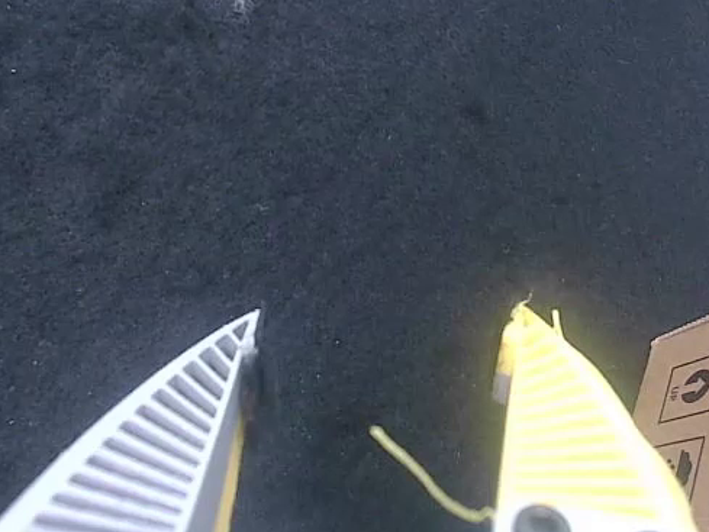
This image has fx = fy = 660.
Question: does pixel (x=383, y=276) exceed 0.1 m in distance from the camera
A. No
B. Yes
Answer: B.

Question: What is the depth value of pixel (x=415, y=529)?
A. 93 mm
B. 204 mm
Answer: B.

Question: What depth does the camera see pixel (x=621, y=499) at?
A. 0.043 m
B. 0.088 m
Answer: B.

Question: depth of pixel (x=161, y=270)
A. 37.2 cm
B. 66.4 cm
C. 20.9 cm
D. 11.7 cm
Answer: C.

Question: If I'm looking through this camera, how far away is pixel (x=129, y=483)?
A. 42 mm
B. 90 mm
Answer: B.

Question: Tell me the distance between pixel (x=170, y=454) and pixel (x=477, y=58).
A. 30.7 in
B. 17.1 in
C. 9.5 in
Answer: C.

